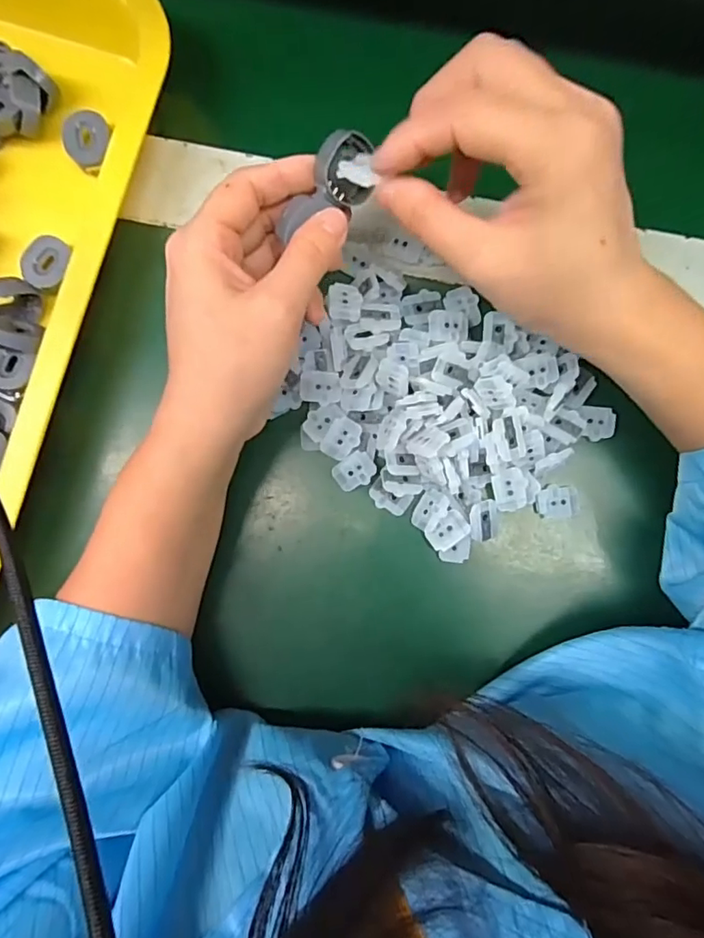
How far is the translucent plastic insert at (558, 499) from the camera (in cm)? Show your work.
Edge pixels: (535, 502), (576, 502)
Physical size ~ 2.2 cm
Size in the image = 576 - 535 = 41 px
Focal length ~ 530 px
Distance from the camera = focal length * physical size / size in the image = 530 * 2.2 / 41 = 28.4 cm
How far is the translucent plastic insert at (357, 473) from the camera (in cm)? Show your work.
Edge pixels: (337, 483), (373, 459)
Physical size ~ 2.3 cm
Size in the image = sqrt((373 - 337)**2 + (483 - 459)**2) = 43 px
Distance from the camera = focal length * physical size / size in the image = 530 * 2.3 / 43 = 28.3 cm
